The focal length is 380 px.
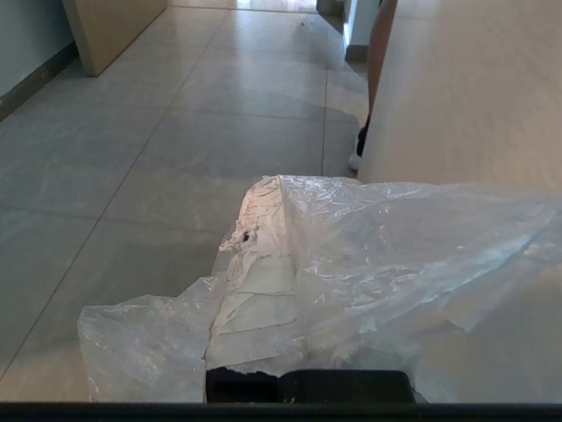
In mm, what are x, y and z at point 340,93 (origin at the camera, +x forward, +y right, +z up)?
(1643, 248, 503)

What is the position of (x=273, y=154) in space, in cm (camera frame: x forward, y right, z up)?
(130.8, -3.0, 19.5)

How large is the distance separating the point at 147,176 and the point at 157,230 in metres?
0.248

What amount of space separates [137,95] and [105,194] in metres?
0.634

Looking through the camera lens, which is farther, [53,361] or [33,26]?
[33,26]

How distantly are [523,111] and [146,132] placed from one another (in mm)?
1337

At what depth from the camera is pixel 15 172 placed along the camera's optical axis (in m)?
1.175

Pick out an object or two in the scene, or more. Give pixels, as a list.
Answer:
- trash bag (404, 245)

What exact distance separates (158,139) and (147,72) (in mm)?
568

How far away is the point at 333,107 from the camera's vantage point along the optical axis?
1558 mm

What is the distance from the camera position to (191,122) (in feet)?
4.687

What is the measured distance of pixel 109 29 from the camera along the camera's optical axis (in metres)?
1.721

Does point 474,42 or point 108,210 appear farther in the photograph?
point 108,210

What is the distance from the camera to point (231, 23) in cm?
220.9

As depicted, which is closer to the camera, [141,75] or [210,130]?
[210,130]

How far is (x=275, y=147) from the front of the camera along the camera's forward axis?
4.388ft

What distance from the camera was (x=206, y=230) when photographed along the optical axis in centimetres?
104.0

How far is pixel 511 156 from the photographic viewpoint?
0.228 metres
